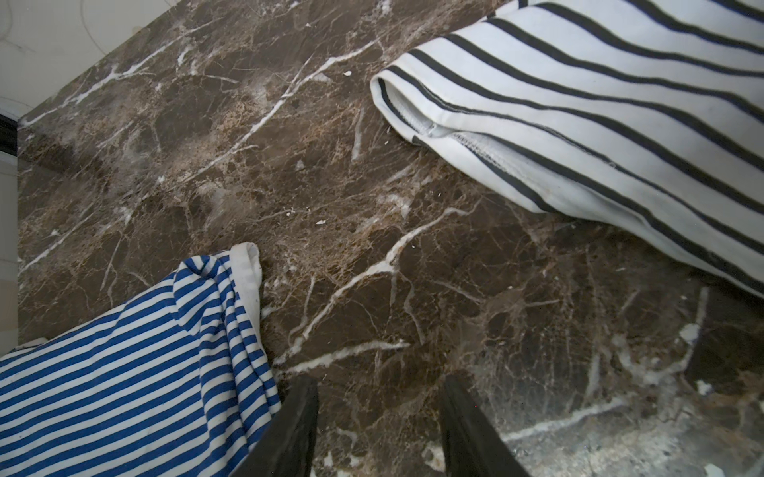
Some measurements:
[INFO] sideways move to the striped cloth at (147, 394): 15.0 cm left
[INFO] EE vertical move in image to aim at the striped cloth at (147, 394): down
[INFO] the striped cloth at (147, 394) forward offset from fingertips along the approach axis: 4.9 cm
